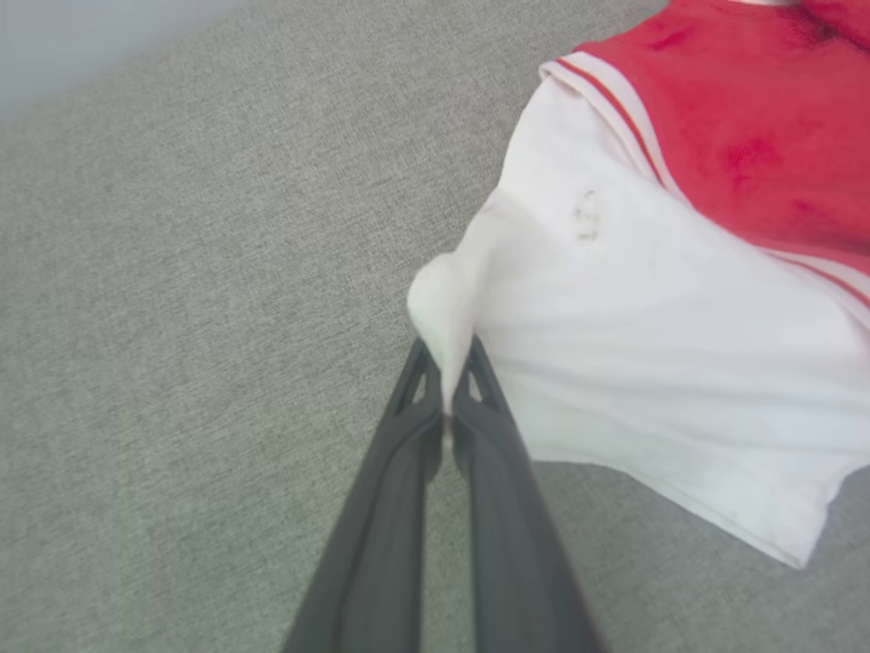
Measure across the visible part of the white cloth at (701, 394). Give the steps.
Real size ≈ 13.3 cm
Endpoints: (475, 217), (832, 498)
Size in pixels = √((832 − 475)² + (498 − 217)²) = 454 px
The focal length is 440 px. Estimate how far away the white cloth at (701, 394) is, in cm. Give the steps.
Distance from the camera = focal length × real size ÷ size in pixels = 440 × 13.3 ÷ 454 = 12.9 cm
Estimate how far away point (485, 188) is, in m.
0.155
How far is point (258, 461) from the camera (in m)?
0.134
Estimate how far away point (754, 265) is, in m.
0.130
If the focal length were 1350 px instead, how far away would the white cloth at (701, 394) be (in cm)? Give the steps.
Distance from the camera = focal length × real size ÷ size in pixels = 1350 × 13.3 ÷ 454 = 39.5 cm
